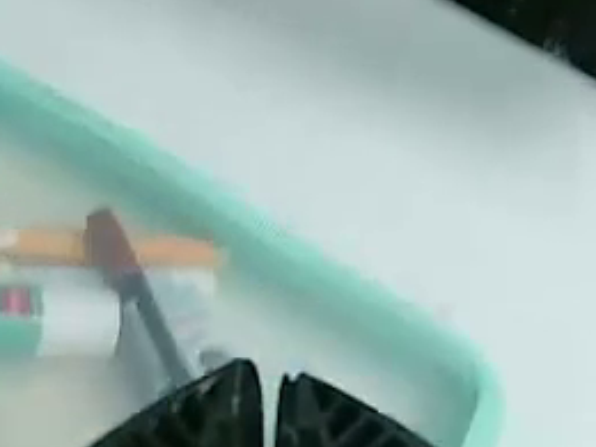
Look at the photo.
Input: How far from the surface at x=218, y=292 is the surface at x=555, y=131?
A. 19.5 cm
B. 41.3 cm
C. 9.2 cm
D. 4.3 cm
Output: A
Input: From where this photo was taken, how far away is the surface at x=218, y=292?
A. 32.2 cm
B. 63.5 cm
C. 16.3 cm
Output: A
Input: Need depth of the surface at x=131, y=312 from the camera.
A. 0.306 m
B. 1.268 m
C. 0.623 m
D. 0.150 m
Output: A
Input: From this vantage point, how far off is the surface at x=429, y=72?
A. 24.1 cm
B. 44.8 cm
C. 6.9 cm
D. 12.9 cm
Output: B
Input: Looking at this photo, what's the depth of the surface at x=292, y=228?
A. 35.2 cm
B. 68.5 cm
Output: A
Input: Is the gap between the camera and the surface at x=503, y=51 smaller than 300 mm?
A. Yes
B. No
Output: B
